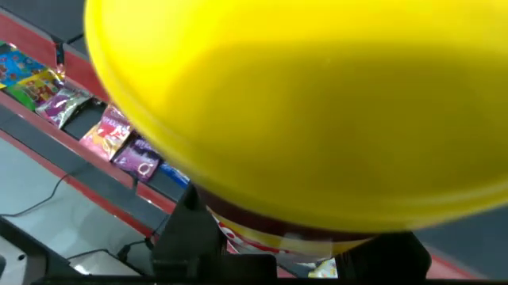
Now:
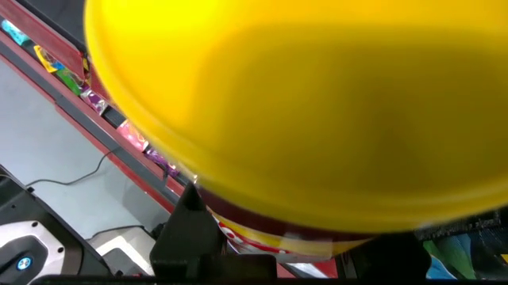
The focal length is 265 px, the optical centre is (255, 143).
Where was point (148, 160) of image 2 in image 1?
[115, 169]
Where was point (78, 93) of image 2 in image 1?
[32, 109]
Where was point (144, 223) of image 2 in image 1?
[108, 247]
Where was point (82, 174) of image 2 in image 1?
[33, 202]
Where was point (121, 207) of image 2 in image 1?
[80, 234]
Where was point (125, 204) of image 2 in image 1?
[84, 232]
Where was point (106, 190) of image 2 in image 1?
[63, 216]
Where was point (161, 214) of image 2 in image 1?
[128, 235]
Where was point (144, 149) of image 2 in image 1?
[111, 158]
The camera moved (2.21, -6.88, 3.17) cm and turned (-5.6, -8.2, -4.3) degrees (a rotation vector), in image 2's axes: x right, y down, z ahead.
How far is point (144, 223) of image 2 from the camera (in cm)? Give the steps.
Match in image 1: (108, 247)
Lens distortion: small
With the camera's turn undone = (108, 247) rotated by (5.6, 8.2, 4.3) degrees = (152, 204)
Disparity in y = 204 - 223 = -19 px
Pixels from centre = 204 - 143 = 61 px
Depth = (focal length * move down - pixels from centre * move ahead) / disparity = (265 * (-6.88) - 61 * 3.17) / (-19) = (-1823.2 - 193.37) / (-19) = -2016.57 / (-19) = 106.1 cm
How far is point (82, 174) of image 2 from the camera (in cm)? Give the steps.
Match in image 1: (33, 202)
Lens distortion: small
With the camera's turn undone = (33, 202) rotated by (5.6, 8.2, 4.3) degrees = (91, 157)
Disparity in y = 157 - 174 = -17 px
Pixels from centre = 157 - 143 = 14 px
Depth = (focal length * move down - pixels from centre * move ahead) / disparity = (265 * (-6.88) - 14 * 3.17) / (-17) = (-1823.2 - 44.38) / (-17) = -1867.58 / (-17) = 109.9 cm
